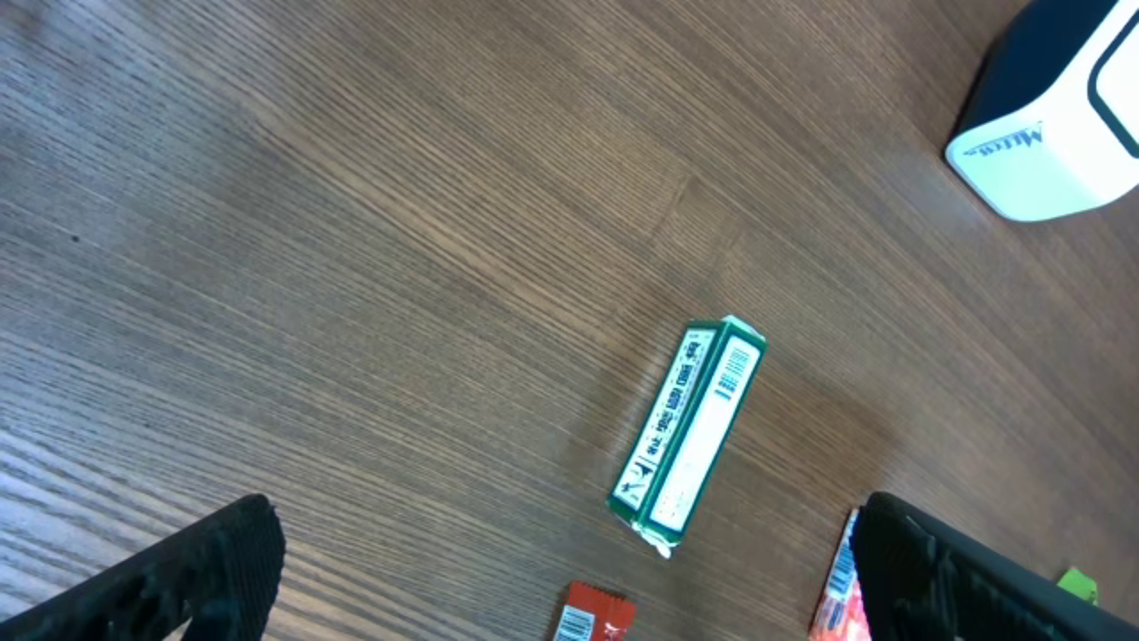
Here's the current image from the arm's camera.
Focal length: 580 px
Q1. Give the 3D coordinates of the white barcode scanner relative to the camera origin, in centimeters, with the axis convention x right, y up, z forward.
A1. [25.3, 9.2, 30.7]

